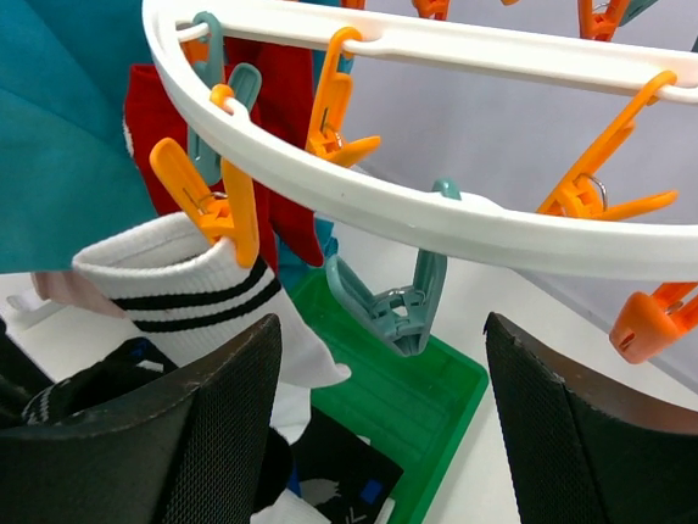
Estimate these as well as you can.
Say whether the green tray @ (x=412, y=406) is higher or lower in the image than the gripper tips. lower
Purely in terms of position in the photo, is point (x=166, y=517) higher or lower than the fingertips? lower
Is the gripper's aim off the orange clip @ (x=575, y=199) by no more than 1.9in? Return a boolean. false
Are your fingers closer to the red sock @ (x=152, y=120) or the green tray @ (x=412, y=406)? the red sock
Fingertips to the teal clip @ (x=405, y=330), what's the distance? about 0.3in
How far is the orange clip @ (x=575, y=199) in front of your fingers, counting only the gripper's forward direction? about 1.9in
